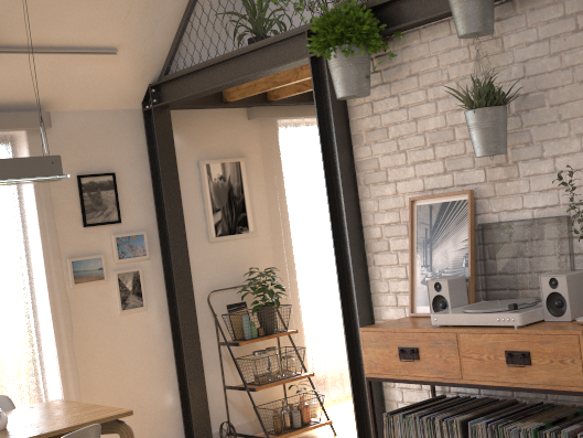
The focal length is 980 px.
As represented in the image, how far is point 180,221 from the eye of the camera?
260 inches

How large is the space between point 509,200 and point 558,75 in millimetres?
609

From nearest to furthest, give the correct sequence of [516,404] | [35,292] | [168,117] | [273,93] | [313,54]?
[516,404] → [313,54] → [35,292] → [168,117] → [273,93]

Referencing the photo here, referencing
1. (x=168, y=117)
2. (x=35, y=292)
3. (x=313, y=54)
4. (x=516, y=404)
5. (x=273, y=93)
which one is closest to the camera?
(x=516, y=404)

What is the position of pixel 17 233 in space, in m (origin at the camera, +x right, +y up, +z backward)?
(-1.66, -0.09, -6.07)

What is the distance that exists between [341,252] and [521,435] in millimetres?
1681

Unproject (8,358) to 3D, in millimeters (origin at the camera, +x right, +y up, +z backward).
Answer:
(-1691, -832, -6000)

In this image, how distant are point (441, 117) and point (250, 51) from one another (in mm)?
1475

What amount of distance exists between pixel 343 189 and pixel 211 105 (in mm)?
2009

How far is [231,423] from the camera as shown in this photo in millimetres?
6938

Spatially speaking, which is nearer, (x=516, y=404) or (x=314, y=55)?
(x=516, y=404)

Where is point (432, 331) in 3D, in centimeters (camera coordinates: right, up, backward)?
(61, -48, -417)

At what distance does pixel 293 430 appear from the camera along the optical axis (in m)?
6.53

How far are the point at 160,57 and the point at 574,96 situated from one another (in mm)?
3205

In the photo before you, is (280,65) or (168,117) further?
(168,117)

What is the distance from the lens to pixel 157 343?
6.63m

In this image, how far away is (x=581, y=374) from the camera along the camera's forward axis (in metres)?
3.57

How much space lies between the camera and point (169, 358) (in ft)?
21.9

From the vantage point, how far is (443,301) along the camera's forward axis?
438 centimetres

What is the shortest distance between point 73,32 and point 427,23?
2340 millimetres

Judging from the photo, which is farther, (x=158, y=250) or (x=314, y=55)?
(x=158, y=250)

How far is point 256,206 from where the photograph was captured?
7206 mm

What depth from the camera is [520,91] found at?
13.9ft
